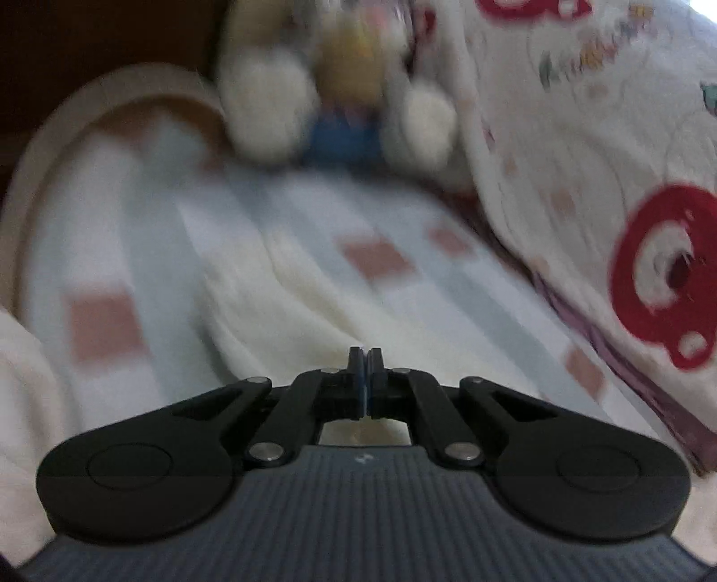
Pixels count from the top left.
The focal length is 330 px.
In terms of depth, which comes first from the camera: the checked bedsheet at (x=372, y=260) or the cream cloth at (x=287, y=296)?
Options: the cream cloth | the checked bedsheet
the cream cloth
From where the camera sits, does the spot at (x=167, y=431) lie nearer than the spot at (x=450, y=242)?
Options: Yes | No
Yes
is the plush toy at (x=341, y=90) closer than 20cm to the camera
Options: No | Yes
No
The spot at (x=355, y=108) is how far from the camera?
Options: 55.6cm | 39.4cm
39.4cm
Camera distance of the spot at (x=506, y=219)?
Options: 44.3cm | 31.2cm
44.3cm
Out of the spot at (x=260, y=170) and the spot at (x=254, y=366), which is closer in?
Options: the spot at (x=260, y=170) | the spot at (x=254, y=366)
the spot at (x=254, y=366)
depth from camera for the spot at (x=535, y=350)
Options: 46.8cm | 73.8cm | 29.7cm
29.7cm
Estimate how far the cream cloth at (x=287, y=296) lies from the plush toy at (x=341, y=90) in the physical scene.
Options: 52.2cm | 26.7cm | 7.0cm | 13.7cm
26.7cm
